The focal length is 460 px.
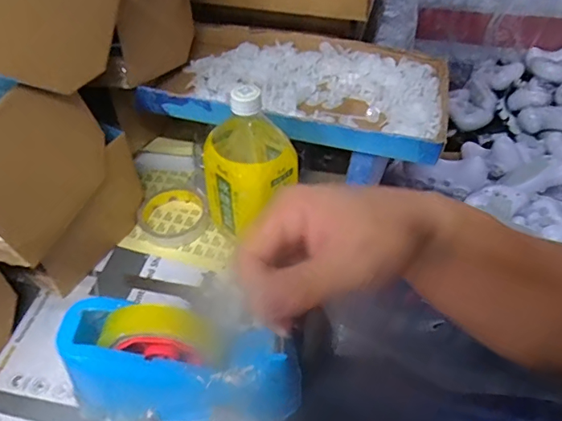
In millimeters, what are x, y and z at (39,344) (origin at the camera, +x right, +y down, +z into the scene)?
(-251, 139, 473)

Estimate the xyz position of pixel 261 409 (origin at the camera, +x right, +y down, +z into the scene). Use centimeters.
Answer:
(-1.8, 18.6, 43.3)

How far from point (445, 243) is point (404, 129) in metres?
0.300

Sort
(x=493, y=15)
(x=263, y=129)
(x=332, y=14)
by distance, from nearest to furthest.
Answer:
(x=263, y=129), (x=332, y=14), (x=493, y=15)

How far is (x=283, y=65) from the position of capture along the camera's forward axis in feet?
2.086

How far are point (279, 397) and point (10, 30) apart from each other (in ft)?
1.301

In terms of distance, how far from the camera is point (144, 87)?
21.35 inches

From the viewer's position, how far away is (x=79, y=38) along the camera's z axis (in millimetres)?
430

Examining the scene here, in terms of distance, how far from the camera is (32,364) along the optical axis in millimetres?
458

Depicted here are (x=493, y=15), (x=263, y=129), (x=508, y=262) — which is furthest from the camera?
(x=493, y=15)

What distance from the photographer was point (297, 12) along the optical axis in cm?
63.0

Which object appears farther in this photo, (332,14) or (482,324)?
(332,14)

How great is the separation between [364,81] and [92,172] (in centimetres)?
35.8

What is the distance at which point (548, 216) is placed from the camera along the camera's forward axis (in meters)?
0.665

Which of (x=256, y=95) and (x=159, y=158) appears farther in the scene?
(x=159, y=158)

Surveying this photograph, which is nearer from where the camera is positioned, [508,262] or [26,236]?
[508,262]

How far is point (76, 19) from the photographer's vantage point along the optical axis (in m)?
0.422

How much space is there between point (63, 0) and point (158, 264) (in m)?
0.294

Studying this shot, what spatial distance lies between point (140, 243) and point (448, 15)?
89.9 centimetres

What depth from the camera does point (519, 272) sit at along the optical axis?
0.969ft

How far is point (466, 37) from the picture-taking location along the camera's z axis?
3.652 ft

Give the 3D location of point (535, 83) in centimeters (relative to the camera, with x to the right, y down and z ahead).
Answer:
(55.5, -27.7, 103.7)

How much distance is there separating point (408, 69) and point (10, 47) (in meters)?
0.468
